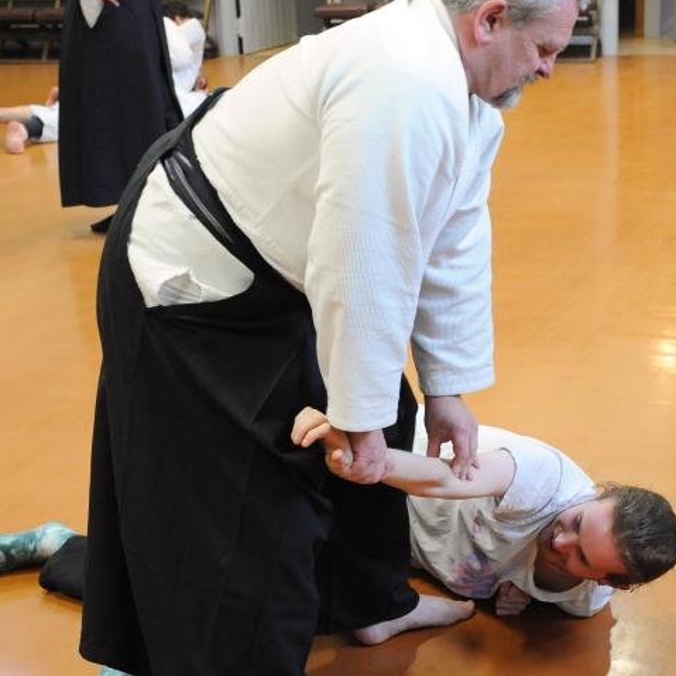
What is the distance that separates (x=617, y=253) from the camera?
13.2ft

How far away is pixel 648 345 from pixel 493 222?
136cm

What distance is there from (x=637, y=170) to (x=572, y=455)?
9.54 ft

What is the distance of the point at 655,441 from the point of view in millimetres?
2649

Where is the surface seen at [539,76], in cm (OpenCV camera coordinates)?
(25, -33, 145)

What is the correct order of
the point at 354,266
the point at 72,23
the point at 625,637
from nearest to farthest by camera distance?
the point at 354,266
the point at 625,637
the point at 72,23

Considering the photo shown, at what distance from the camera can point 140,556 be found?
5.54 ft

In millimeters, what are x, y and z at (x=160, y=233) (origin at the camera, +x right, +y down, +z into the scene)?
(-242, -143, 1599)

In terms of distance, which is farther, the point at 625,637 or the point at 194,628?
the point at 625,637

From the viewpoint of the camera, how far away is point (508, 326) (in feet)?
11.1

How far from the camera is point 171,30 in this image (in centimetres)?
605

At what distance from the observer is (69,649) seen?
205 centimetres

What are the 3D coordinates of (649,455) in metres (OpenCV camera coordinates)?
(0.69, 0.26, 2.58)

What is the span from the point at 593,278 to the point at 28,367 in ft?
5.81

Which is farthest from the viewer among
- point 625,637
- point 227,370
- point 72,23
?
point 72,23

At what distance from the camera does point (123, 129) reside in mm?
4398

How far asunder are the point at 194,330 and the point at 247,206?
191mm

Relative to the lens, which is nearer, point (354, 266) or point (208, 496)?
point (354, 266)

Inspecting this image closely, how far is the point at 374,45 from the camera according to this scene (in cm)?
136

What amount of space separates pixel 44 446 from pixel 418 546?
1029mm

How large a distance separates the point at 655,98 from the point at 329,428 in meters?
6.01

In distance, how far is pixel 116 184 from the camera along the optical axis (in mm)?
4428

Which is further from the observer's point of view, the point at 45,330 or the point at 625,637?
the point at 45,330
